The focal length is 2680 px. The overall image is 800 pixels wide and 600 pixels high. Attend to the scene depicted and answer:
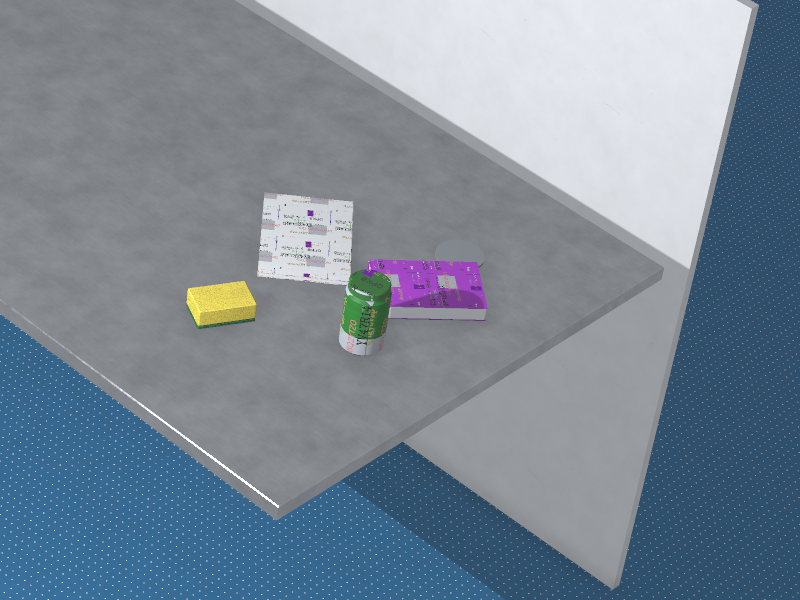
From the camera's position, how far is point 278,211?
4.631 meters

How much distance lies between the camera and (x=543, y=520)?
5.262 metres

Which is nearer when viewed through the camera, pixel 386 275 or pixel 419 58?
pixel 386 275

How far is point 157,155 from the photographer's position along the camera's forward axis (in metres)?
4.733

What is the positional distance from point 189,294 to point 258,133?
537 millimetres

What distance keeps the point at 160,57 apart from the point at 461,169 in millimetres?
619

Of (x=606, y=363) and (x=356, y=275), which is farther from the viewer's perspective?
(x=606, y=363)

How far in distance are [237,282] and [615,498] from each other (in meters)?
1.039

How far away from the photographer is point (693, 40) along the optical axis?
177.19 inches

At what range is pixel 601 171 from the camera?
477.2cm

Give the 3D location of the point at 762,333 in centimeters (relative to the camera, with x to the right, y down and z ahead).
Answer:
(79.9, 7.4, 590.3)

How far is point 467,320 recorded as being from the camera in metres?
4.472

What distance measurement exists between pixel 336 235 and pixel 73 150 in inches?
19.83

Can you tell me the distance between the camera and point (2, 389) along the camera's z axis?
5443 millimetres

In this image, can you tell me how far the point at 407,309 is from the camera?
14.578 ft

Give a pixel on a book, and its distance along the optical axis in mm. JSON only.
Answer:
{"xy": [306, 239], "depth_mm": 4578}

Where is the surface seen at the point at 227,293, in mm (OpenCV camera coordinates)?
(-283, -11, 4389)

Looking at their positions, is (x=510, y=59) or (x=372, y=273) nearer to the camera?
(x=372, y=273)
